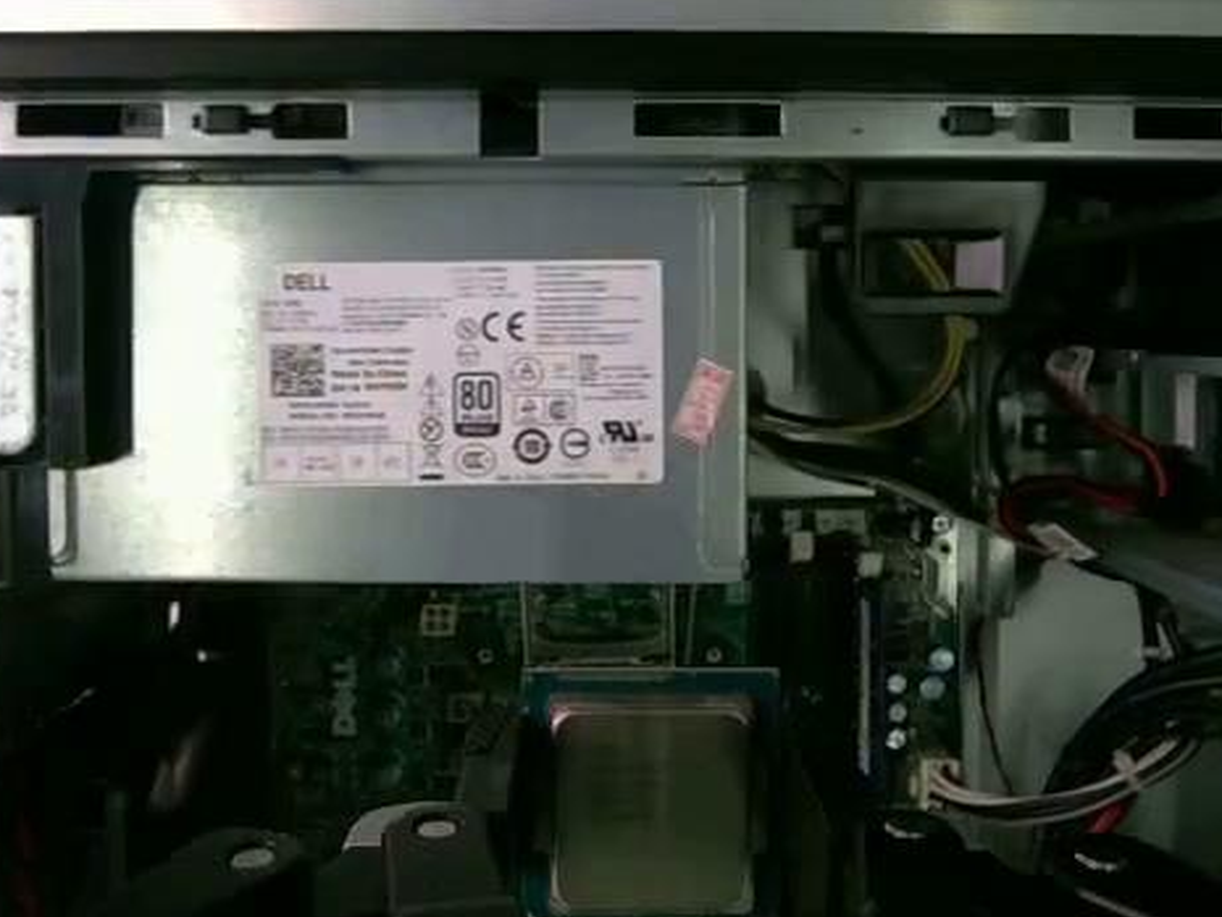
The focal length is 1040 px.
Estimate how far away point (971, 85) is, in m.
0.188
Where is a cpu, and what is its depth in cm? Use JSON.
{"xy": [650, 805], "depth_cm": 14.8}
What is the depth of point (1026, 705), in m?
0.353
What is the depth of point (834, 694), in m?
0.334
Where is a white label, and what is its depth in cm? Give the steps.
Pixel: (440, 377)
Edge pixels: (260, 375), (662, 372)
Size in pixels = √((662 − 260)² + (375 − 372)²) = 402 px
Actual size ≈ 7.7 cm
Distance from the camera = focal length × actual size ÷ size in pixels = 1040 × 7.7 ÷ 402 = 19.9 cm
